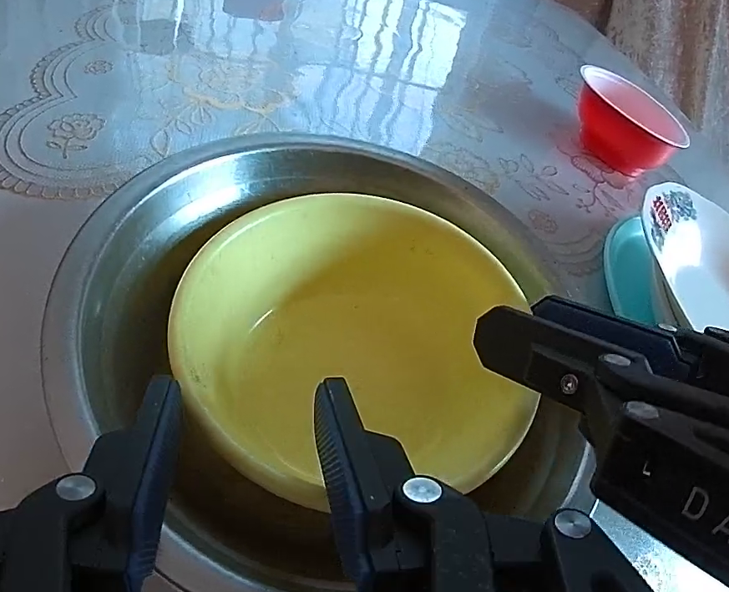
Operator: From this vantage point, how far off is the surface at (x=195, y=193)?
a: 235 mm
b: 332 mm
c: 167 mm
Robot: c
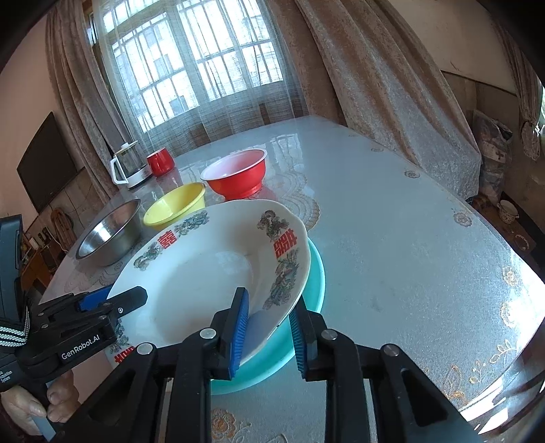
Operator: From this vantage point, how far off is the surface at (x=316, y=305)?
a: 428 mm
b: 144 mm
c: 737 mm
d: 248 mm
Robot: b
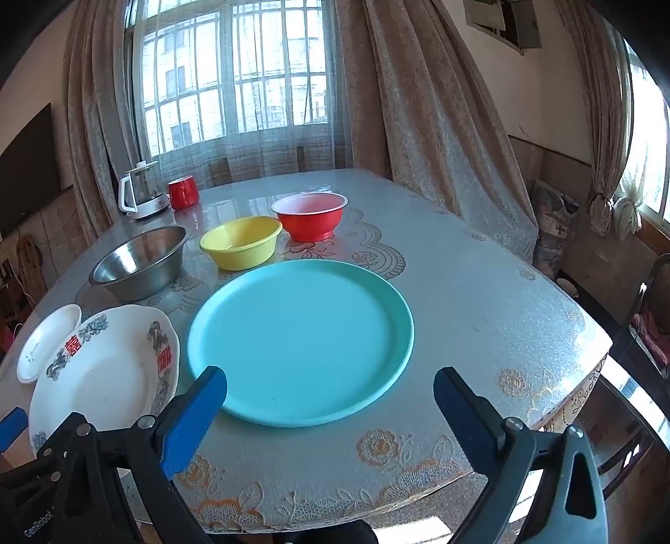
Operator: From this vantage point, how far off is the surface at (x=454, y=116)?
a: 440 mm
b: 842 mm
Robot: b
